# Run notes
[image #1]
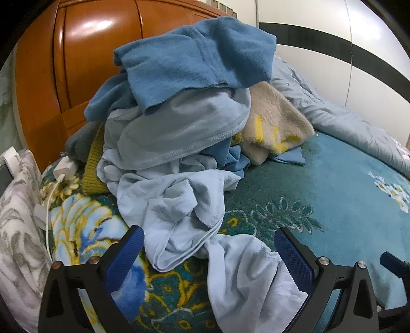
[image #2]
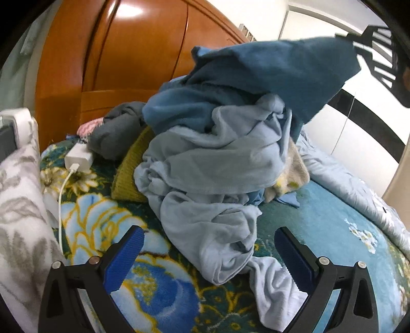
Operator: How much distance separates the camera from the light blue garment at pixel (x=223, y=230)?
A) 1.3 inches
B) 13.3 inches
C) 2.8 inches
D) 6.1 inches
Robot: D)
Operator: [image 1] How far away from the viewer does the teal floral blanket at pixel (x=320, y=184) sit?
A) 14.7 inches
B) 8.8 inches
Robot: B)
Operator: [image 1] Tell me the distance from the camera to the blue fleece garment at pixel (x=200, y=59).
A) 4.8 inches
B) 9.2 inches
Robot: A)
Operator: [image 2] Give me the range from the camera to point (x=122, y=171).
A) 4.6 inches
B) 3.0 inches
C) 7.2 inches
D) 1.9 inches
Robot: C)
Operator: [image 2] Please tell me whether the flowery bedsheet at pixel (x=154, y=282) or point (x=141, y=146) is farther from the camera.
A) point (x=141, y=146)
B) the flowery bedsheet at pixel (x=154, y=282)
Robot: A)
